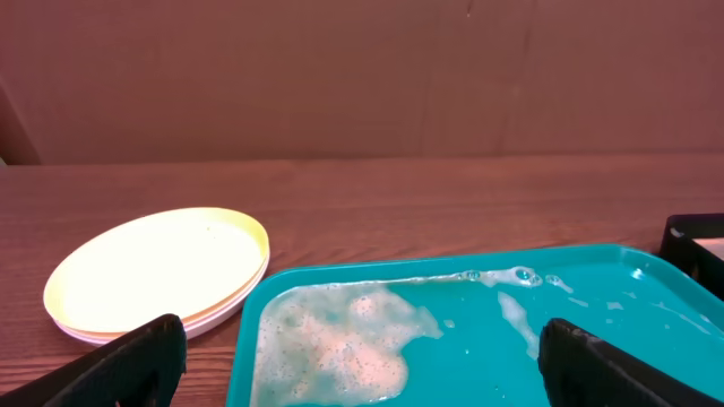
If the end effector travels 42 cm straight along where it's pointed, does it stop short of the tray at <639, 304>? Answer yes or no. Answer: no
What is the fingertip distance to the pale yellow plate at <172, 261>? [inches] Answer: 13.3 in
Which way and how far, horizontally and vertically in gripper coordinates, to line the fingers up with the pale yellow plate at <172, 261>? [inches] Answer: left: 7.7 in; down: 5.7 in
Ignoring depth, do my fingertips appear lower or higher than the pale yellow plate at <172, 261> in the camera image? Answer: lower
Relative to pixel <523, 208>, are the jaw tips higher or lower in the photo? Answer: lower
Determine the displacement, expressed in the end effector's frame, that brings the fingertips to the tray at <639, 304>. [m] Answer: right: 0.255 m; down: 0.159 m; forward: 0.191 m
